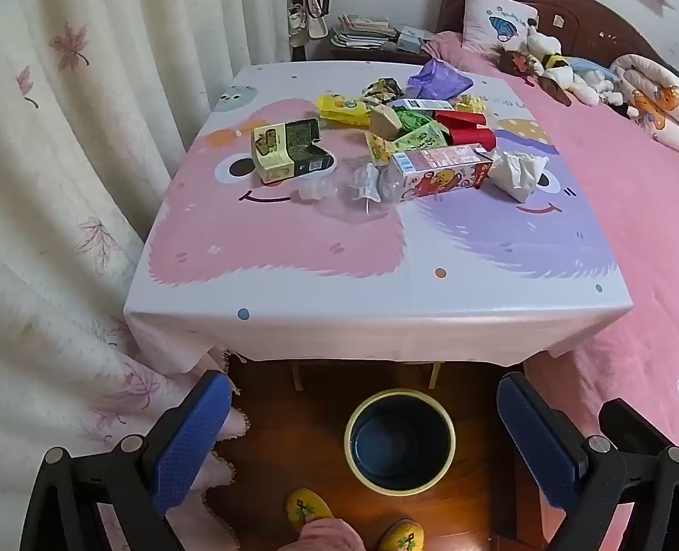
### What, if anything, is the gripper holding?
Nothing

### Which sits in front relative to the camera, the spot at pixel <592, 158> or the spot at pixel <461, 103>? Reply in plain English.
Looking at the spot at pixel <592, 158> and the spot at pixel <461, 103>, what sits nearer the lens is the spot at pixel <461, 103>.

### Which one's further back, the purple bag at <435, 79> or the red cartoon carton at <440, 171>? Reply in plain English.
Between the purple bag at <435, 79> and the red cartoon carton at <440, 171>, the object deeper in the scene is the purple bag.

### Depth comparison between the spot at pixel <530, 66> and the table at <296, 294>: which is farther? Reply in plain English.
Ranking the spot at pixel <530, 66> and the table at <296, 294> by depth, the farther comes out as the spot at pixel <530, 66>.

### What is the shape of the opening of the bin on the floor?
The opening of the bin is round.

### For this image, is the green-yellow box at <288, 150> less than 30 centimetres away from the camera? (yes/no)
no

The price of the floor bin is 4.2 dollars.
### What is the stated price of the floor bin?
The stated price of the floor bin is 4.2 dollars.

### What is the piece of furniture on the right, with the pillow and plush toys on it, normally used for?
It is normally used for sleeping and resting.

